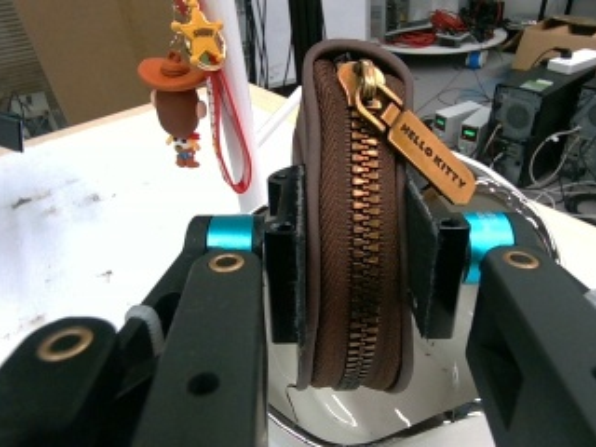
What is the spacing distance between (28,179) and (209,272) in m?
0.45

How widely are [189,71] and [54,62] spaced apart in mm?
1501

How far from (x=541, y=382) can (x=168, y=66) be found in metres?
0.22

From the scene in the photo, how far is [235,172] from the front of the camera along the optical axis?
24.4 cm

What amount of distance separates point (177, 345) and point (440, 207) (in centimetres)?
6.4

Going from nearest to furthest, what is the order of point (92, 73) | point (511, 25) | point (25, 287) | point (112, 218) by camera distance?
point (25, 287) < point (112, 218) < point (92, 73) < point (511, 25)

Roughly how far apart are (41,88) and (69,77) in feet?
1.29

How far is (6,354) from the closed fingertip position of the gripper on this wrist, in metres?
0.25

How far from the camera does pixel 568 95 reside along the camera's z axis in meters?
1.30

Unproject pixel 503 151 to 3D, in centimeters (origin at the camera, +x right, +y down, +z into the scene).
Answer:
(74.4, -25.9, 142.1)

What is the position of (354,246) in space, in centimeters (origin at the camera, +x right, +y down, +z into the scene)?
(1.4, 0.6, 9.8)

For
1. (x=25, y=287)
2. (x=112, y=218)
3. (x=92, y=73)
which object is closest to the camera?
(x=25, y=287)

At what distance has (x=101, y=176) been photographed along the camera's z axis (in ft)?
1.40

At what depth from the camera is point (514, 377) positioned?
71mm

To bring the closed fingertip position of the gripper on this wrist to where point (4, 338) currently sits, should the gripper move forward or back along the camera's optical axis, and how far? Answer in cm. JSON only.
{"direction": "forward", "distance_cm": 15.0}

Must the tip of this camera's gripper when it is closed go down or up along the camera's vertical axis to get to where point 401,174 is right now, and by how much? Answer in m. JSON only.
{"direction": "up", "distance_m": 0.019}

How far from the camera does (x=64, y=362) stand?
0.181 ft

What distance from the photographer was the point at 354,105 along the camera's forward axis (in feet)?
0.33

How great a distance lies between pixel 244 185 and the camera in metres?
0.24

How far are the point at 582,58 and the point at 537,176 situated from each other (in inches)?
16.97

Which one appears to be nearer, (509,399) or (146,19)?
(509,399)

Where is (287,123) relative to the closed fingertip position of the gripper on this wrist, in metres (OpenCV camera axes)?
(-0.026, -0.125, 0.370)

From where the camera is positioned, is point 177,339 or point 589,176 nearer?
point 177,339

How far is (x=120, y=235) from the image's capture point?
0.34 meters

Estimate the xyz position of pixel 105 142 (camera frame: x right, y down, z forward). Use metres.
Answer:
(-0.231, -0.098, 0.497)

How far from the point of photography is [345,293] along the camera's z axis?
3.86 inches

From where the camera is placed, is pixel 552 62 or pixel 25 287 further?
pixel 552 62
